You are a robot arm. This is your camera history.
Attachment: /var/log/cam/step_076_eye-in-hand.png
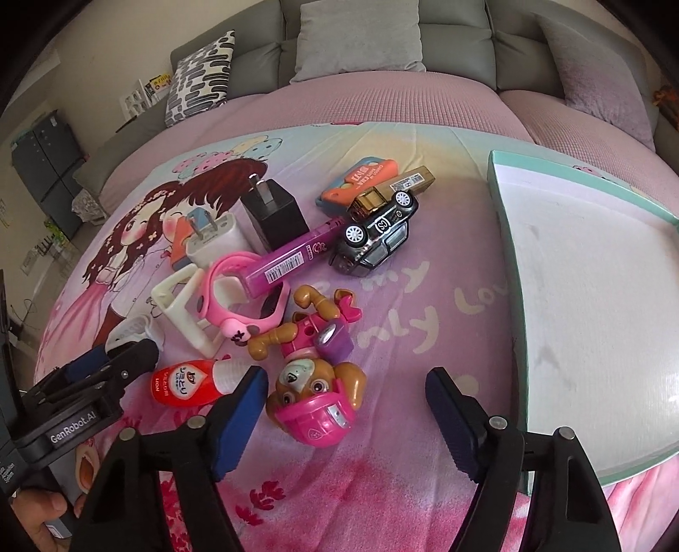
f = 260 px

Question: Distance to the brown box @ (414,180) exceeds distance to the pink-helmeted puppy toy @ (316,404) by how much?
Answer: Something like 0.080 meters.

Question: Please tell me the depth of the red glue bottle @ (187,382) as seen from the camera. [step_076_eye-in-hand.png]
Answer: 0.124 meters from the camera.

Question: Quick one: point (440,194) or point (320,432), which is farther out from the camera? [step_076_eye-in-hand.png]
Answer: Point (440,194), by depth.

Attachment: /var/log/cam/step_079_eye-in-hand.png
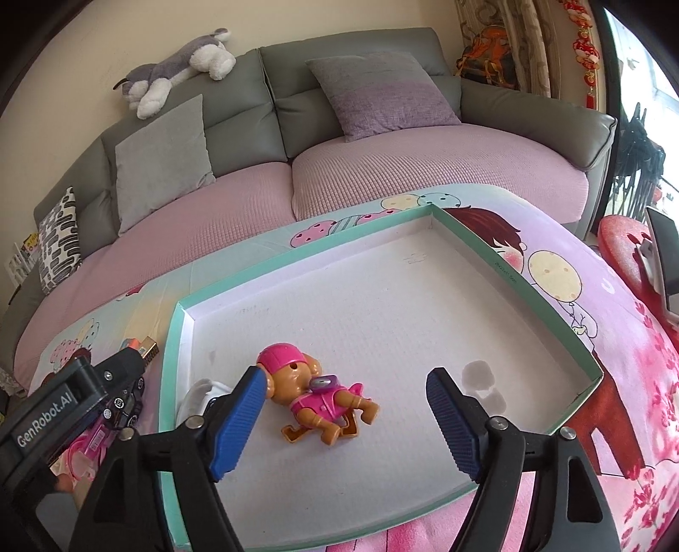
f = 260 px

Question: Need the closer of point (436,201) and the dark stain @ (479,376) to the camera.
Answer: The dark stain @ (479,376) is closer to the camera.

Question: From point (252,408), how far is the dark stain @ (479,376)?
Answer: About 0.142 meters apart.

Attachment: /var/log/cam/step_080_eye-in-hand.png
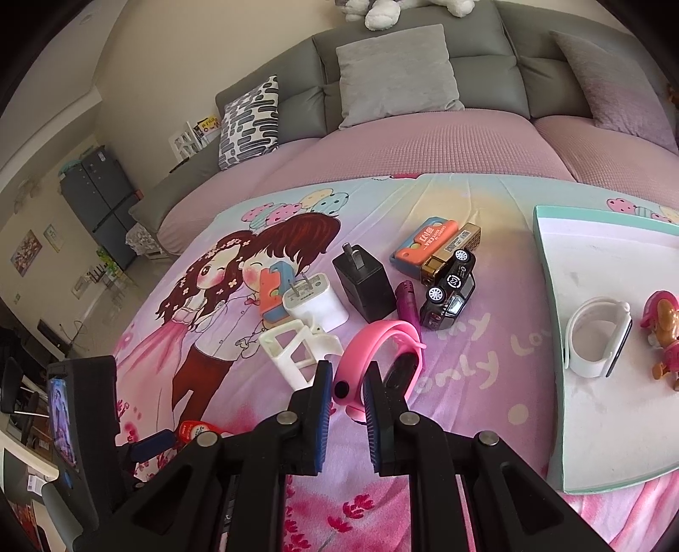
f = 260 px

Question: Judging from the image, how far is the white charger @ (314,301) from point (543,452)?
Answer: roughly 0.197 meters

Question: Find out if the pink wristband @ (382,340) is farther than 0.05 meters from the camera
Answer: yep

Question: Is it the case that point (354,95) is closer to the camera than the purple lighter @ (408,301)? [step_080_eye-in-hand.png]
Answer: nope

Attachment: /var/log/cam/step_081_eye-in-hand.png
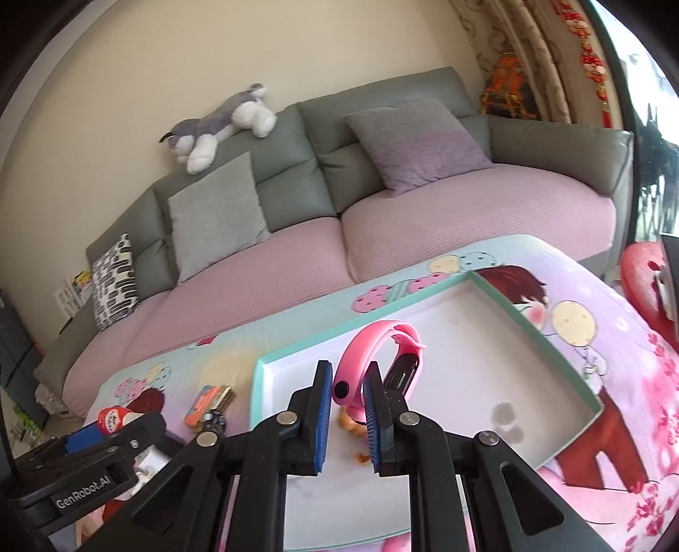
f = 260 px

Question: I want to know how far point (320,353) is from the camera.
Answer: It's roughly 0.318 meters from the lens.

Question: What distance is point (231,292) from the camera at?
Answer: Close to 0.596 meters.

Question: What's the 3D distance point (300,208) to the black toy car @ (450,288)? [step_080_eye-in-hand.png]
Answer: I get 0.294 meters.

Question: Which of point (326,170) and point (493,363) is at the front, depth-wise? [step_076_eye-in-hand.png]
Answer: Point (493,363), I think.

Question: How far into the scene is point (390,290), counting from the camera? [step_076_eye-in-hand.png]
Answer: 0.154 meters from the camera.

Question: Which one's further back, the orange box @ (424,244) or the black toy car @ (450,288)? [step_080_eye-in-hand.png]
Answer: That would be the orange box.

